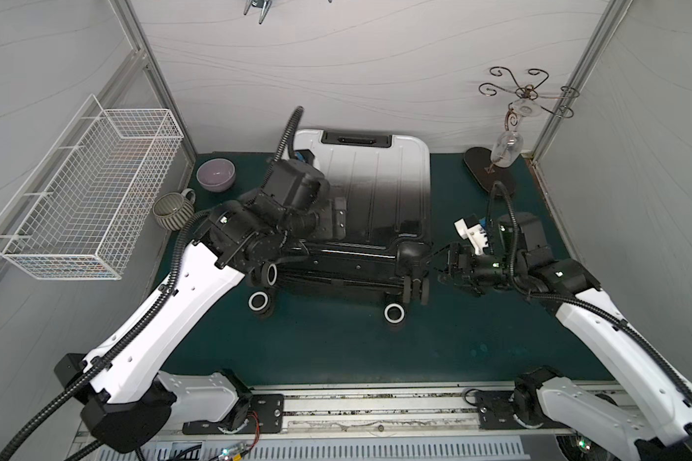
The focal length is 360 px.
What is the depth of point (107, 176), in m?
0.755
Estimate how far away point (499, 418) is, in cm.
74.5
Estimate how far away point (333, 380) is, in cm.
79.8
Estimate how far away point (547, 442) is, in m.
0.723
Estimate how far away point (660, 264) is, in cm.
78.4
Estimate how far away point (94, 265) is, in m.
0.566
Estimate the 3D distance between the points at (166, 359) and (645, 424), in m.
0.630
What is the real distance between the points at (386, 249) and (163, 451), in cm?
59.3
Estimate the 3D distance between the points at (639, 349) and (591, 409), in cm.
16.8
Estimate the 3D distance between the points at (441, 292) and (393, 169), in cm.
31.6
